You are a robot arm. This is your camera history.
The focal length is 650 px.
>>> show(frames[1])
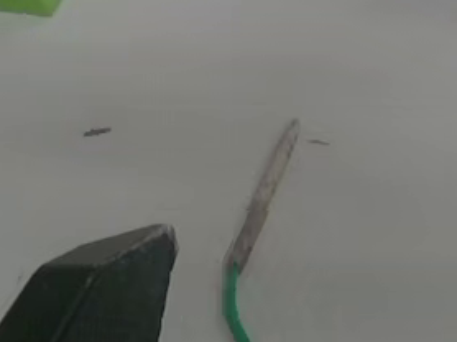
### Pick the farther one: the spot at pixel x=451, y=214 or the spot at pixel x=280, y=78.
the spot at pixel x=280, y=78

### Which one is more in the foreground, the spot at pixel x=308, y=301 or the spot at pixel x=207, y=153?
the spot at pixel x=308, y=301

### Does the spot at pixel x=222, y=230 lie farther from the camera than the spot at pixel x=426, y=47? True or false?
false

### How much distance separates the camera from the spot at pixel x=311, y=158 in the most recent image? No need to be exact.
0.18 m

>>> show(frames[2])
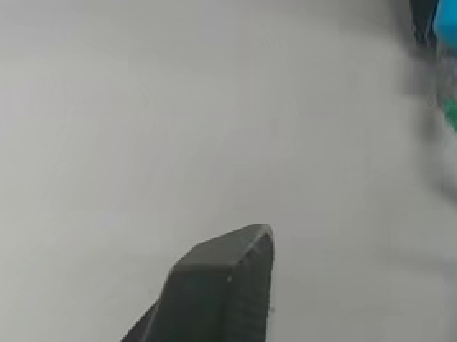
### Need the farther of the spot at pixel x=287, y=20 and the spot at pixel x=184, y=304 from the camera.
the spot at pixel x=287, y=20

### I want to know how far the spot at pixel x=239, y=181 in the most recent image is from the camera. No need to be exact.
0.12 m

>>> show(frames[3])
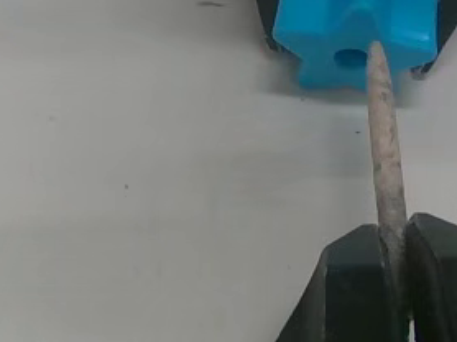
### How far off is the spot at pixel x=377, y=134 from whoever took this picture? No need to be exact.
0.12 m

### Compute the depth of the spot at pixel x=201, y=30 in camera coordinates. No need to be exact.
0.16 m

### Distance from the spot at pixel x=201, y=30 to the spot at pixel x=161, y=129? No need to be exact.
0.03 m

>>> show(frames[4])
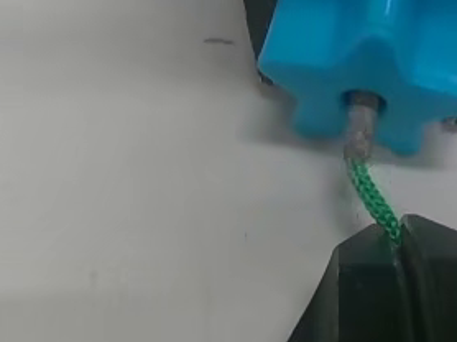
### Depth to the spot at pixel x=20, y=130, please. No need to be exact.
0.12 m

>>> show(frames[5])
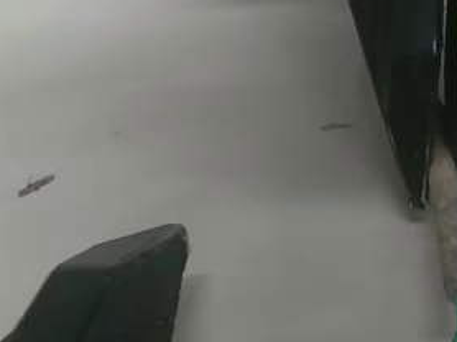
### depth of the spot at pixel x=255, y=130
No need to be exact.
0.13 m

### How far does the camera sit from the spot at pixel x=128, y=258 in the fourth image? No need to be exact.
0.11 m

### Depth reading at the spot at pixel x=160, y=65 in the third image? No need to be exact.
0.15 m

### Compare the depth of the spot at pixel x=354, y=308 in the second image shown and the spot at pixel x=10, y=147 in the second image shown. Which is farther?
the spot at pixel x=10, y=147 in the second image shown

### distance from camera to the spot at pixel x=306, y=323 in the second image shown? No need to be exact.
0.10 m

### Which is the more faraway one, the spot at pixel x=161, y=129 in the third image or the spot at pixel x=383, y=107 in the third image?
the spot at pixel x=161, y=129 in the third image

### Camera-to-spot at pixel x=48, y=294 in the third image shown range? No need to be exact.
0.13 m

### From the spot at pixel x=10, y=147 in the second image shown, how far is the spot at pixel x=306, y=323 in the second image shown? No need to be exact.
0.07 m

